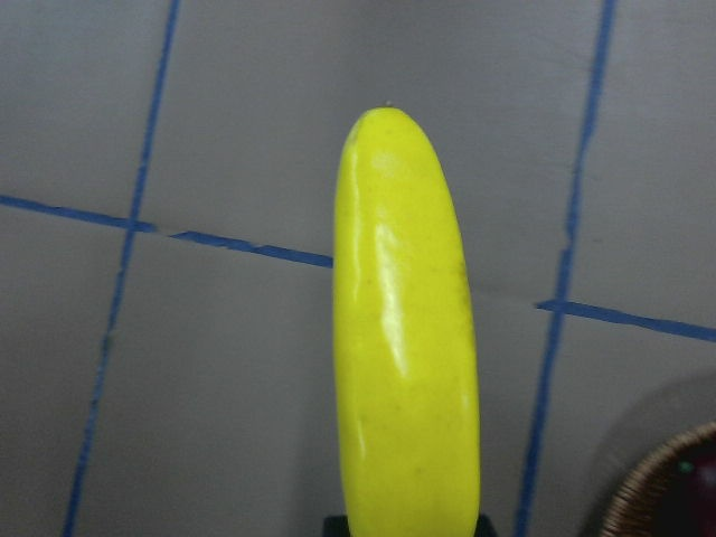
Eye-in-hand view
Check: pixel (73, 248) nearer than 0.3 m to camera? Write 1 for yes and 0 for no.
0
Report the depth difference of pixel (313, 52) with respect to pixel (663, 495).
0.120 m
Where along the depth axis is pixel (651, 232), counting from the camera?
0.406 m
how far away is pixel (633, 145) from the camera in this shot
0.414 m
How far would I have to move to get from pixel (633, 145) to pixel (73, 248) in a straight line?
0.522 m
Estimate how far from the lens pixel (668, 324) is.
0.397 m
